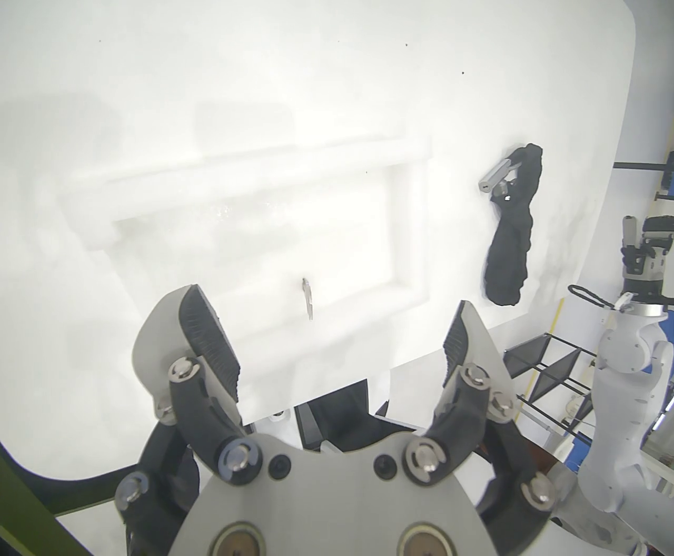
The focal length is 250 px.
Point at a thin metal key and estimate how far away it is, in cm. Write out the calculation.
Pixel: (305, 283)
Edge pixels: (304, 278), (312, 319)
Apparent size = √((312 − 304)² + (319 − 278)²) = 42 px
Real size ≈ 4.0 cm
Distance from the camera = focal length × real size / apparent size = 250 × 4.0 / 42 = 23.8 cm
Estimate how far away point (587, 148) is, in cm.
41.7
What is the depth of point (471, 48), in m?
0.24
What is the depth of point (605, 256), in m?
2.38
